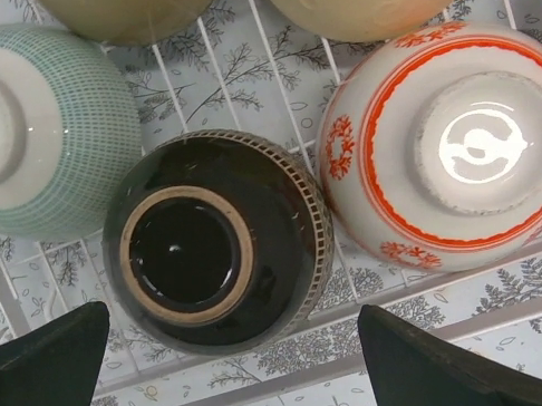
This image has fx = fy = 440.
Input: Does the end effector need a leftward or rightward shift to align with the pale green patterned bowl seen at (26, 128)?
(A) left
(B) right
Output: A
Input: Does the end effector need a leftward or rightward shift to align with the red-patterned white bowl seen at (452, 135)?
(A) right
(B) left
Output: A
